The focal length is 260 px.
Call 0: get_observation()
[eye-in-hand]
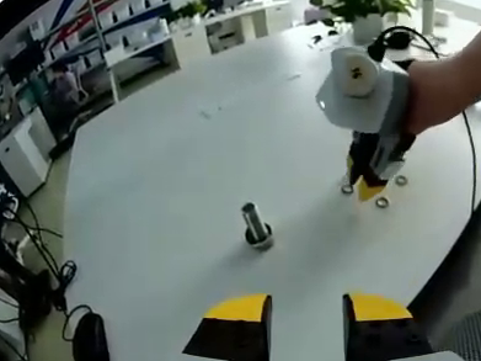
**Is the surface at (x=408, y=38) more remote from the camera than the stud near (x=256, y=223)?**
yes

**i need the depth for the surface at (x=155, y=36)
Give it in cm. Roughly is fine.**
267 cm

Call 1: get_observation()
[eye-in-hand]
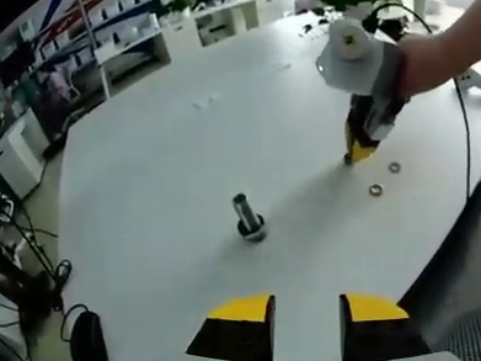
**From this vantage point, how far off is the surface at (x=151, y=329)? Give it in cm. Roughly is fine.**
28 cm

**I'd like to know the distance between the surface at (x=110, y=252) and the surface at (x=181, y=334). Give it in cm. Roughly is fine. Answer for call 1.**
20 cm

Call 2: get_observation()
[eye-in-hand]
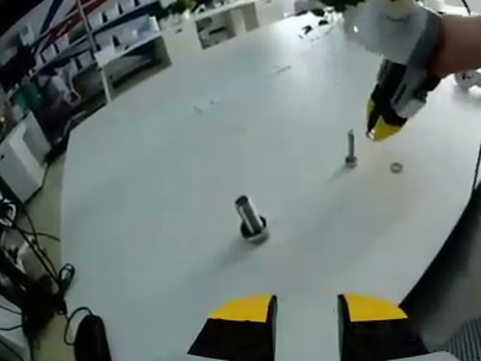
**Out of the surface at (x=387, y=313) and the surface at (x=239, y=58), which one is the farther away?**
the surface at (x=239, y=58)

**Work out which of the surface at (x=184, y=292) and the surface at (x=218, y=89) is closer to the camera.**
the surface at (x=184, y=292)

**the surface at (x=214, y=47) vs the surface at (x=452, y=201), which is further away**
the surface at (x=214, y=47)

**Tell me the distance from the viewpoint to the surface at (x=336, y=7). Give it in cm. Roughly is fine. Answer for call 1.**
75 cm

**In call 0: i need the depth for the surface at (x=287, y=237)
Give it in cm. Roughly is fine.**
33 cm

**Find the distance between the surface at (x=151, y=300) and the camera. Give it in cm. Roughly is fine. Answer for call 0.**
32 cm

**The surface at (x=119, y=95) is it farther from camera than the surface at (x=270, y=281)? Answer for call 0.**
yes

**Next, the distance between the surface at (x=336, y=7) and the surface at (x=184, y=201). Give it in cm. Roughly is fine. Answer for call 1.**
84 cm

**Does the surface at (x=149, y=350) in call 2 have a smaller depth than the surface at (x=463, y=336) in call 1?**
no

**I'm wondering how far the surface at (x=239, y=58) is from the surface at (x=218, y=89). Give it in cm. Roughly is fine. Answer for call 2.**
24 cm

